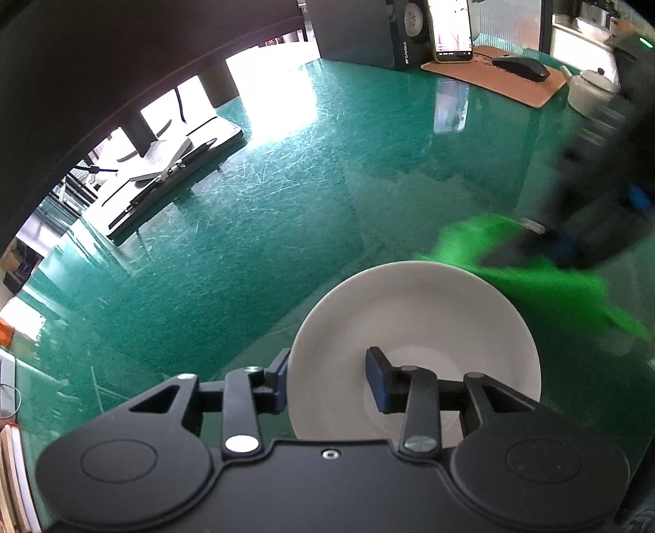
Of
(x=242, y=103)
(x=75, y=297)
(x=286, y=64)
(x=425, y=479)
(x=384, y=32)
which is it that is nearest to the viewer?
(x=425, y=479)

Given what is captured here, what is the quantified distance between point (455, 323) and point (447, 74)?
0.433 metres

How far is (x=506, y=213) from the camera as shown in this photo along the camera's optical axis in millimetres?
222

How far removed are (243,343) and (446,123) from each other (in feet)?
1.034

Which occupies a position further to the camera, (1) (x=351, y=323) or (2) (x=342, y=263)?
(2) (x=342, y=263)

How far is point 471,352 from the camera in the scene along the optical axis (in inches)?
5.25

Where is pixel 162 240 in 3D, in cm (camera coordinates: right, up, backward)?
(-18.2, 4.6, -28.7)

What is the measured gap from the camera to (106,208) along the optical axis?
13.53 inches

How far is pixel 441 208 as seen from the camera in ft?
0.775

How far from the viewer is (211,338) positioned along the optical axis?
0.215 metres

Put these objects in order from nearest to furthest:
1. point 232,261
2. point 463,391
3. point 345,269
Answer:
point 463,391
point 345,269
point 232,261

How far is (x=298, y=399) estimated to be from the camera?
11.9 centimetres

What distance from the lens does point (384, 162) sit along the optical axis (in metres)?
0.279

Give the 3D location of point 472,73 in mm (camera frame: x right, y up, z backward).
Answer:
(225, 339, -366)

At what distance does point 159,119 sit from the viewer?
0.638 meters

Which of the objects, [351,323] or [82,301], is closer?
[351,323]

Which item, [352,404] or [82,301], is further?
[82,301]

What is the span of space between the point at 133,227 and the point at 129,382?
205 millimetres

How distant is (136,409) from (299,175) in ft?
0.877

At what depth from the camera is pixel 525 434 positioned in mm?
57

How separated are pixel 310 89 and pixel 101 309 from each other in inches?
16.77

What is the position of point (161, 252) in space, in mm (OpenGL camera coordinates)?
(-176, 32, -278)

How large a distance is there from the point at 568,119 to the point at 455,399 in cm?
43.4
